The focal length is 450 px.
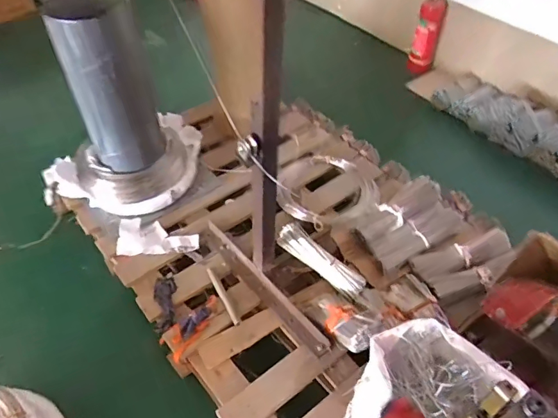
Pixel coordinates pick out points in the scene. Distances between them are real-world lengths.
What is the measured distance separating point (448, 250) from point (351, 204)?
16.36 inches

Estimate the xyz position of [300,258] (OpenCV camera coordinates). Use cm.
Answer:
(6.8, 15.5, 143.6)

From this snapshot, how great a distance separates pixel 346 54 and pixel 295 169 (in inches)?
37.97

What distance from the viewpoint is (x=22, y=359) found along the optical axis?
1.387 metres

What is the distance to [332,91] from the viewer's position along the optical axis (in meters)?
2.582

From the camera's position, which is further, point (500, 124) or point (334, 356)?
point (500, 124)

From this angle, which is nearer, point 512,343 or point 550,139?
point 512,343

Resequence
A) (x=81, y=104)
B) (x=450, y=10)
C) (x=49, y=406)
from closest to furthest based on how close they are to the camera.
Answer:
1. (x=49, y=406)
2. (x=81, y=104)
3. (x=450, y=10)

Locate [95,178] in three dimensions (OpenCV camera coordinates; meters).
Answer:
(-0.633, -0.105, 1.566)

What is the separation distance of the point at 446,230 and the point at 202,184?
892 mm

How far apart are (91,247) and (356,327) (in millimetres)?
945

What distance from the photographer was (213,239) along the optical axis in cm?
154.7

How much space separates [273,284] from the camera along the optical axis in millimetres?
1410

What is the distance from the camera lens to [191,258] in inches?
59.43

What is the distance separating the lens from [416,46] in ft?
7.665

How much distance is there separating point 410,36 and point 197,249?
194.6cm

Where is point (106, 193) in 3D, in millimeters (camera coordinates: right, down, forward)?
(-601, -52, 1574)

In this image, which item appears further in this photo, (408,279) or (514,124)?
(514,124)

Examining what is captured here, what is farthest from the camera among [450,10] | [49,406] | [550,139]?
[450,10]

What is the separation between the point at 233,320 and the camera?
1.347m

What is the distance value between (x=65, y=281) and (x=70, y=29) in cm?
80.1

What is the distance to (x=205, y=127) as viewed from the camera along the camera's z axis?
218.6 centimetres

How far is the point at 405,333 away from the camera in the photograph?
1044 mm
